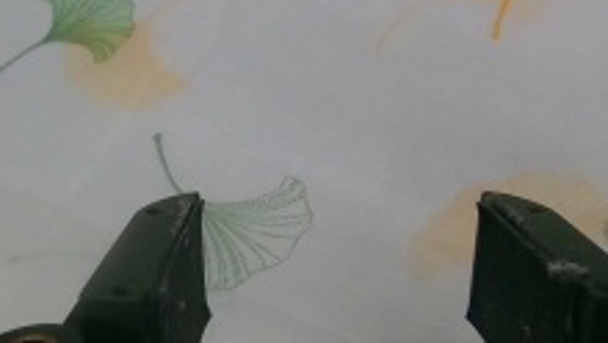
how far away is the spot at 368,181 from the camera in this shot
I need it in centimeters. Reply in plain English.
The spot at 368,181 appears at a camera distance of 17.0 cm.

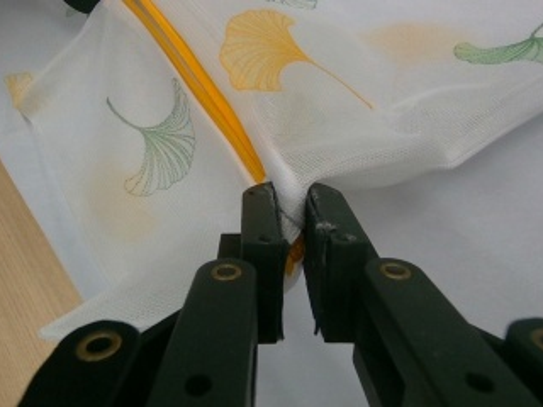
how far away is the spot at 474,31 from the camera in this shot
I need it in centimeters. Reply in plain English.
The spot at 474,31 appears at a camera distance of 18.1 cm.

